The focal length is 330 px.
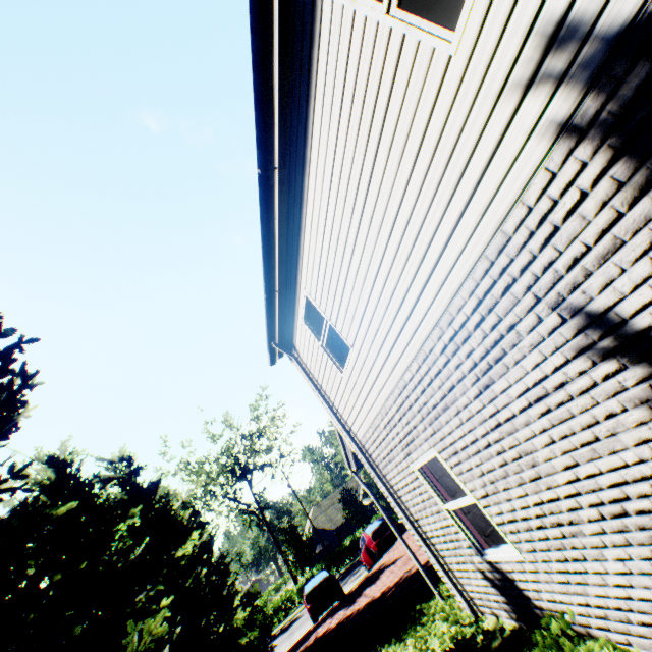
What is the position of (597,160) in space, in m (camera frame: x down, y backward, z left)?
(-0.99, -1.94, -1.62)

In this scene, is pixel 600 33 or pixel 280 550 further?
pixel 280 550

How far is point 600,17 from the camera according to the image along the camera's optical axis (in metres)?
1.70

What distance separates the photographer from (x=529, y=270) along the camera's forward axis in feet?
8.33

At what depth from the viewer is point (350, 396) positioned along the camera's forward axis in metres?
6.45

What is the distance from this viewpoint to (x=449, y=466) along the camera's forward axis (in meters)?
4.55

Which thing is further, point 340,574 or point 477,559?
point 340,574

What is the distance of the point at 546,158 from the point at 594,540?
341 cm

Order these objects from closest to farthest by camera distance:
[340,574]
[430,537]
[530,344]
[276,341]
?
[530,344]
[430,537]
[276,341]
[340,574]

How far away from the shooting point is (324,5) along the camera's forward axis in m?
3.14

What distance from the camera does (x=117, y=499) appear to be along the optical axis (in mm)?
13180

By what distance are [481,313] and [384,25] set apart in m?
2.60

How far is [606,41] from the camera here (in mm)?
1718

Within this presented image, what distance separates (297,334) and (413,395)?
3.59 metres

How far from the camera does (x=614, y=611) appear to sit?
319 centimetres

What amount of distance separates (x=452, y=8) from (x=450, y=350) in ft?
15.9

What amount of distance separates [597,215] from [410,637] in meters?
8.76

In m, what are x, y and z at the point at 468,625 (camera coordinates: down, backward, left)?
(5.12, -5.59, -2.44)

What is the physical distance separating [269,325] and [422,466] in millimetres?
4424

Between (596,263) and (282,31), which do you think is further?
(282,31)

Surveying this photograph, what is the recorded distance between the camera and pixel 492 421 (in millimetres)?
3520

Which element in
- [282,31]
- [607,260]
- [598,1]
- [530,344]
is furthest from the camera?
[282,31]

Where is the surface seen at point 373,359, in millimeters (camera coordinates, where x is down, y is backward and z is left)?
(519, -5113, -743)
